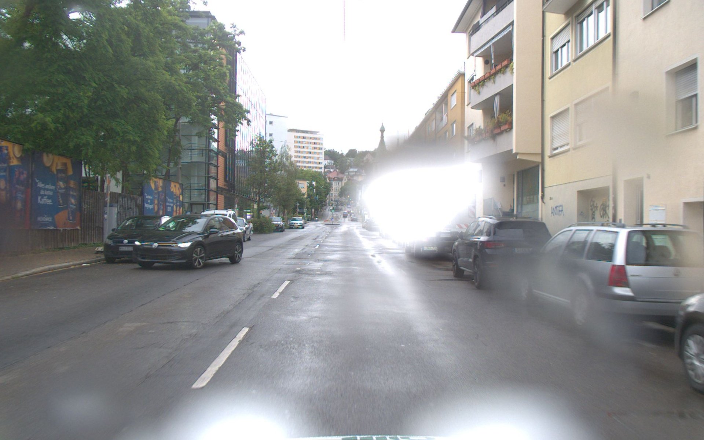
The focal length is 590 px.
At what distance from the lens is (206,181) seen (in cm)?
5180

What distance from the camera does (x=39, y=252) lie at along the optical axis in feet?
61.6

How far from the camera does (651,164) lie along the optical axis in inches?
596

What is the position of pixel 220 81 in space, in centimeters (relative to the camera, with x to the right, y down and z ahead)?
(-754, -704, 3240)

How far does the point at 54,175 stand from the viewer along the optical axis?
21023 mm

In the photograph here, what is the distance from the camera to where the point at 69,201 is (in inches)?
870

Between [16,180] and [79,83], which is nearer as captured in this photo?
[16,180]

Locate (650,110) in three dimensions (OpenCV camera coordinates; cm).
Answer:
(750, -259, 1516)

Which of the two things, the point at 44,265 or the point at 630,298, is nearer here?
the point at 630,298

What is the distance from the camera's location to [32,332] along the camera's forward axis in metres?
7.61

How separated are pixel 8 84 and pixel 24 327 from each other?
13.5m

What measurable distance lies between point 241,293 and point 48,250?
39.6 feet

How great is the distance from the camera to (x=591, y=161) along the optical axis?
19.1 m

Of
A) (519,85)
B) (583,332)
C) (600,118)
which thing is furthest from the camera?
(519,85)

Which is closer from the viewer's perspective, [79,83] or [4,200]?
[4,200]

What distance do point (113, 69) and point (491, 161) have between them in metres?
20.4

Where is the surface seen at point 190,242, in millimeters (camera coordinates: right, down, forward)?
(-4535, 685, 16027)

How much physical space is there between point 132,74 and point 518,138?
660 inches

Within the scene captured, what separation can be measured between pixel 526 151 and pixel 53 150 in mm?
19551

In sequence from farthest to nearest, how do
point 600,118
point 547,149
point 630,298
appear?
point 547,149 > point 600,118 > point 630,298

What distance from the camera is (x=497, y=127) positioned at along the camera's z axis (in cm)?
2918

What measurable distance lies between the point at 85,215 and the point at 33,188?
13.6 ft

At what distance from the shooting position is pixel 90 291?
1152cm
